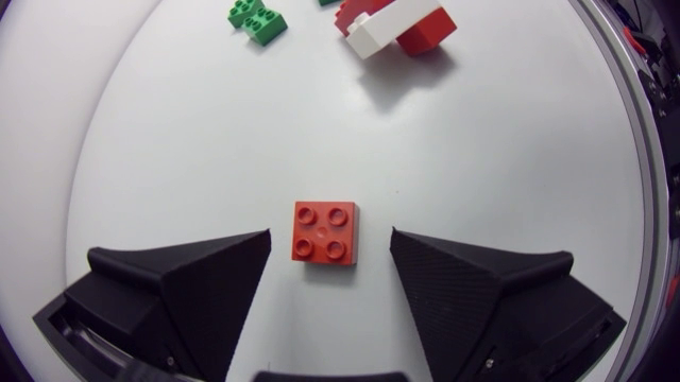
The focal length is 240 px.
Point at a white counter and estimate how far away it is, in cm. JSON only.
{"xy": [510, 139], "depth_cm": 12.0}
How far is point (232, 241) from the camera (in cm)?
8.7
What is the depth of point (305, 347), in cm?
11.8
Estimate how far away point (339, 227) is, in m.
0.115
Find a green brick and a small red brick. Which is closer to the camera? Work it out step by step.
Green brick: at (256, 18), depth ≈ 19.0 cm
Small red brick: at (326, 232), depth ≈ 11.6 cm
Comparison: 11.6 < 19.0
Closer to the camera: small red brick
